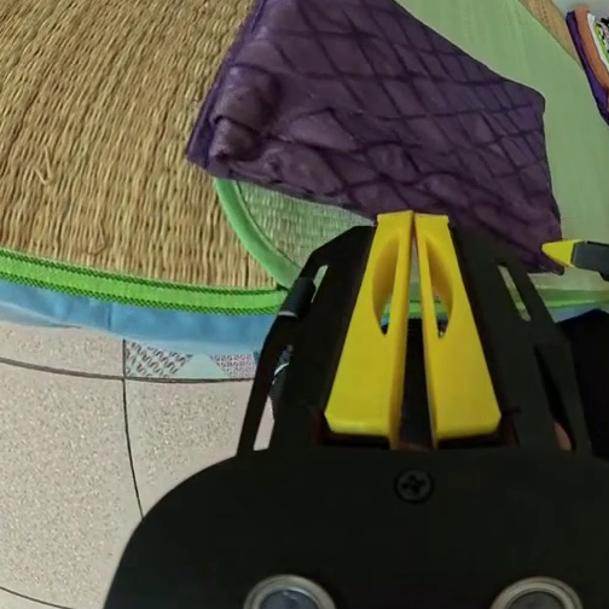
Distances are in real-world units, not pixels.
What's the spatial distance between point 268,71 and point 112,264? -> 195 mm
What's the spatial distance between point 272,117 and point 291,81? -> 40 mm
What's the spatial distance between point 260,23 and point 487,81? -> 370 mm
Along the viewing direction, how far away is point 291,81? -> 254 mm
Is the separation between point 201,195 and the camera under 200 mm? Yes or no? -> No
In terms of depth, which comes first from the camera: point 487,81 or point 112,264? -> Point 112,264
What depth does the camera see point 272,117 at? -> 254 mm
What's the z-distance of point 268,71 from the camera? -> 244 mm
